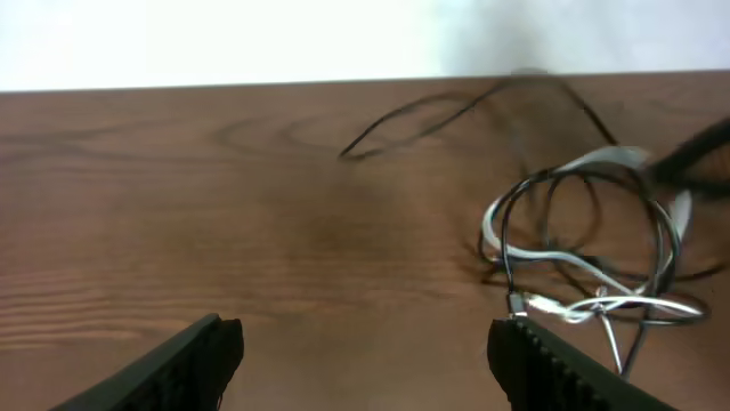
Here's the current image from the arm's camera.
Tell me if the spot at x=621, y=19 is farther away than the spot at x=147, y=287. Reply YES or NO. YES.
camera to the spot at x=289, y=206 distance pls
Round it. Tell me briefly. Approximately 18 in.
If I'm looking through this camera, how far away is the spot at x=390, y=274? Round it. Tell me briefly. Maybe 17 in.
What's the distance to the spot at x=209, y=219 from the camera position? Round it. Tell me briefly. That's 17 in.
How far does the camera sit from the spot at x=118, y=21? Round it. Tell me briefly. I'd estimate 17 in.
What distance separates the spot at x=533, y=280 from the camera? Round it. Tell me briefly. About 17 in from the camera.
